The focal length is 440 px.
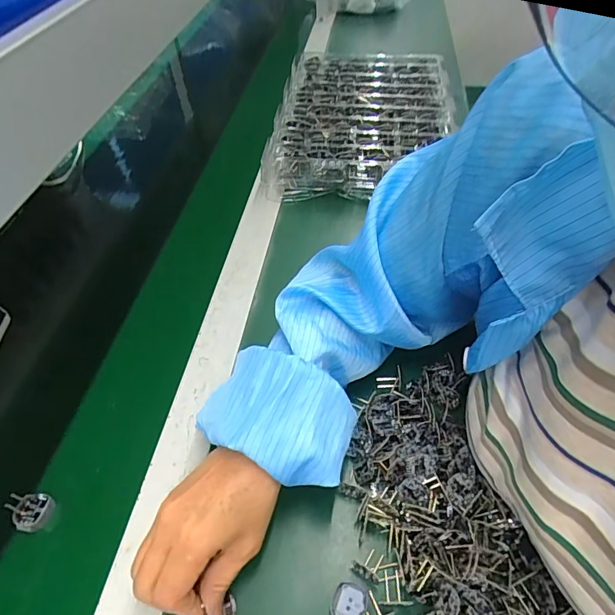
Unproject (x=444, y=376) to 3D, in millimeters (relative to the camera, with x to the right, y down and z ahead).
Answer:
(133, 67, 426)

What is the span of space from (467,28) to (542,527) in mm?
1054

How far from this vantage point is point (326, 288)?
0.405m

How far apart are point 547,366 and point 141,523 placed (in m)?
0.323

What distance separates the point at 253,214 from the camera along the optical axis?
23.84 inches

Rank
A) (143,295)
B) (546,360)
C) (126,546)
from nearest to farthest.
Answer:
(546,360) < (126,546) < (143,295)

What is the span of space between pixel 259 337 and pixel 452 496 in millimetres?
248

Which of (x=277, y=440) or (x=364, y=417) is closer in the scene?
(x=277, y=440)

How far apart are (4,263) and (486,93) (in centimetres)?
70.5

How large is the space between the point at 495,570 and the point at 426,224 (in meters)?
0.262

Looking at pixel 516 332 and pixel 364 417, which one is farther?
pixel 364 417

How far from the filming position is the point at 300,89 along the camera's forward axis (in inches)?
29.18

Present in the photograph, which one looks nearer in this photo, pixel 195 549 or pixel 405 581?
pixel 195 549

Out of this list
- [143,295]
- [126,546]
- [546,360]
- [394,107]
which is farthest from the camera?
[394,107]

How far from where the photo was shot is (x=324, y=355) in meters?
0.369

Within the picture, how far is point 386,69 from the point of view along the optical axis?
0.811m

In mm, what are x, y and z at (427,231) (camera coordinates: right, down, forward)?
(85, -54, 312)

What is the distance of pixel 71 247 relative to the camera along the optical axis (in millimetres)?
796

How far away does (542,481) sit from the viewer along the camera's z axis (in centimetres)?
28.3

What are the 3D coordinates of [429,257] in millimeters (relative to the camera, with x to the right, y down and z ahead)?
(90, -37, 323)

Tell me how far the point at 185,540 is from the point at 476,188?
28.3cm

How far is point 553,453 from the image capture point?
26.6cm

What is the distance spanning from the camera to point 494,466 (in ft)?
1.054
